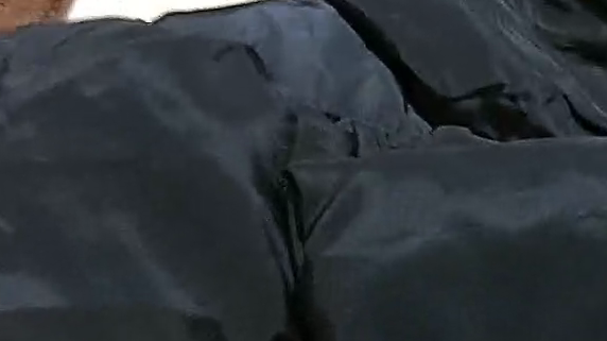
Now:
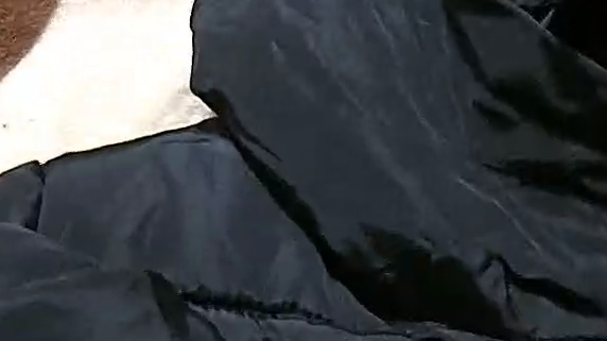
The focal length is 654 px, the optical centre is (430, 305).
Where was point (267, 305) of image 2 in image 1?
[354, 119]
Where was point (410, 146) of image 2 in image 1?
[489, 16]
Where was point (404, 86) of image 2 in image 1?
out of view
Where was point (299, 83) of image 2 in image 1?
out of view
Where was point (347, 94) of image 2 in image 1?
out of view
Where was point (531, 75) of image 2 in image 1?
out of view
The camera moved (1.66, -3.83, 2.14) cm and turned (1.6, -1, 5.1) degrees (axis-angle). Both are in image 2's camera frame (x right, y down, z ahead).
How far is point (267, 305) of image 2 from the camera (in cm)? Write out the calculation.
Same point in image 1: (354, 119)
Lens distortion: too large to triangulate
Depth ~ 12.7 cm
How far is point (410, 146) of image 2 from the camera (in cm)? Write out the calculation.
Same point in image 1: (489, 16)
Lens distortion: too large to triangulate
Depth ~ 14.2 cm
